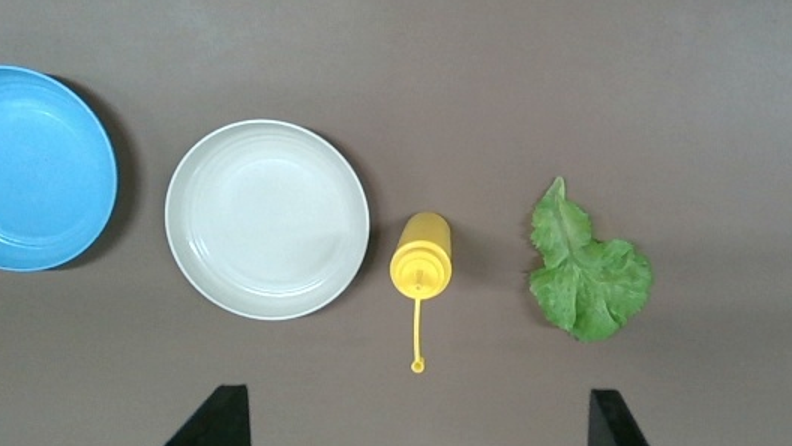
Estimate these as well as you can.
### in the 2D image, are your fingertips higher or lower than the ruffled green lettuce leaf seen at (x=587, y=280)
lower

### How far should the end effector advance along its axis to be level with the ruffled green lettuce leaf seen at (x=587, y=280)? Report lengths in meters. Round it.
about 0.41m

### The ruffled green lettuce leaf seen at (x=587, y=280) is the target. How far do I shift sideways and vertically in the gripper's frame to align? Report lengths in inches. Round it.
6in right / 3in down

